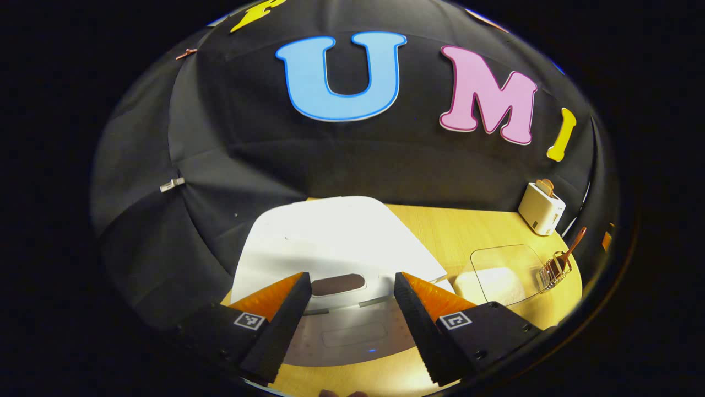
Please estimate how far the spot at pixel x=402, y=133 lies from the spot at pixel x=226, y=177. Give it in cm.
Approximately 63.7cm.
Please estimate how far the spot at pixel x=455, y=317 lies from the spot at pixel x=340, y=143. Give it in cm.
Approximately 49.2cm.
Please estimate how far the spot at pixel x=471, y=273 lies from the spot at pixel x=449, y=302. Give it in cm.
Approximately 31.8cm.
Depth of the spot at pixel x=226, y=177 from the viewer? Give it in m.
That's 0.547m.
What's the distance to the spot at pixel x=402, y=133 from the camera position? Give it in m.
I'd say 0.423m.
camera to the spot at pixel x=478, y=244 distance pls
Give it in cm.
Somewhere near 44.4cm.
